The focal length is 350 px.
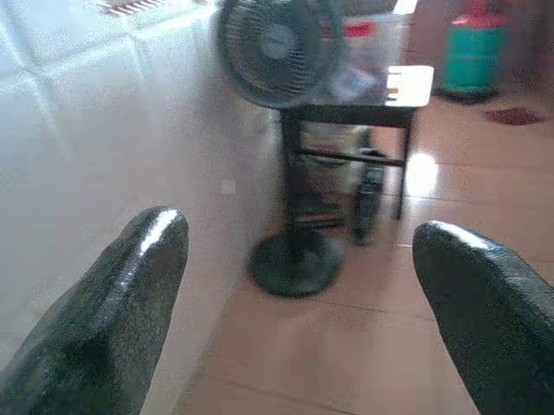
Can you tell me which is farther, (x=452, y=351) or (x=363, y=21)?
(x=363, y=21)

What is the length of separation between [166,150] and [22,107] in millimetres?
269

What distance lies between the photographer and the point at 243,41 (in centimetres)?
63.5

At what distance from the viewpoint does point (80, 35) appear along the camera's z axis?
0.448 m

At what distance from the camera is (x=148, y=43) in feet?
1.880

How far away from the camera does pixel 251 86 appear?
0.669 meters

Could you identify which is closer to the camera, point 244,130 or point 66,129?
point 66,129

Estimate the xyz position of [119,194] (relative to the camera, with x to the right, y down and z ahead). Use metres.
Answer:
(-0.246, -0.016, 0.540)

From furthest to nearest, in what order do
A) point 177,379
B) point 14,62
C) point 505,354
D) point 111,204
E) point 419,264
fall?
1. point 177,379
2. point 111,204
3. point 14,62
4. point 419,264
5. point 505,354

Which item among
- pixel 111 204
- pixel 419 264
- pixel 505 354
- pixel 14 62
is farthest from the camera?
pixel 111 204

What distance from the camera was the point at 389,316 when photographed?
0.908m

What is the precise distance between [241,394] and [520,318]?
87.4 cm

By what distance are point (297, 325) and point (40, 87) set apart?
2.456 ft

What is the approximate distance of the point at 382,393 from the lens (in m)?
0.799

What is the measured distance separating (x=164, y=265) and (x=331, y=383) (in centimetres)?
85.4

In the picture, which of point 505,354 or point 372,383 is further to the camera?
point 372,383

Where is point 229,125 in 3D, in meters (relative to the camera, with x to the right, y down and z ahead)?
(-0.122, -0.197, 0.869)

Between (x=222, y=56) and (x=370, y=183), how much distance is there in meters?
0.597

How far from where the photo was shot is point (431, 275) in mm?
93

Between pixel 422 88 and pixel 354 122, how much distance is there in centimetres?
23.8

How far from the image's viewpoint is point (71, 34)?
1.429 feet

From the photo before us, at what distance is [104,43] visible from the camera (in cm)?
48.6

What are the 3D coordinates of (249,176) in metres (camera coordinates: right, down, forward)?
(-0.084, -0.082, 1.011)
